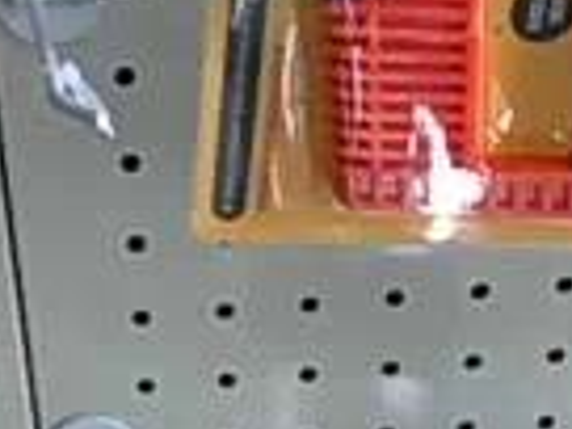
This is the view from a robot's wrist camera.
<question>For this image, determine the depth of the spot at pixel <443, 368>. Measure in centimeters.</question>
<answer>Roughly 35.3 centimeters</answer>
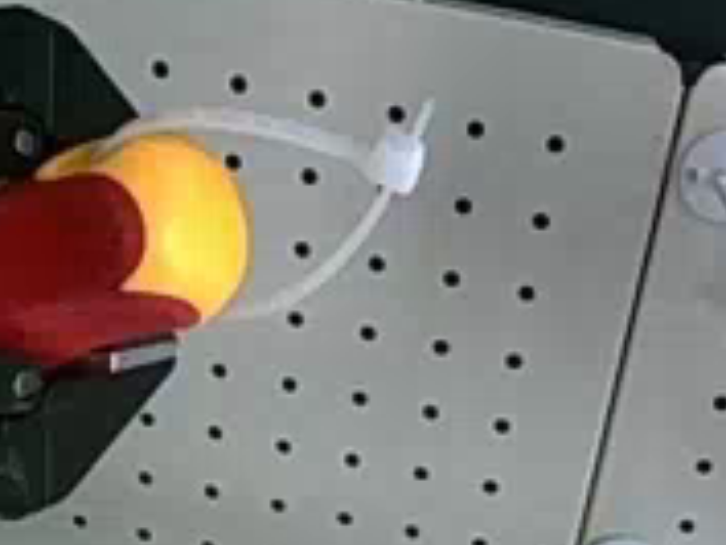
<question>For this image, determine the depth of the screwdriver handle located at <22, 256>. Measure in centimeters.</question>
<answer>Roughly 12.4 centimeters</answer>
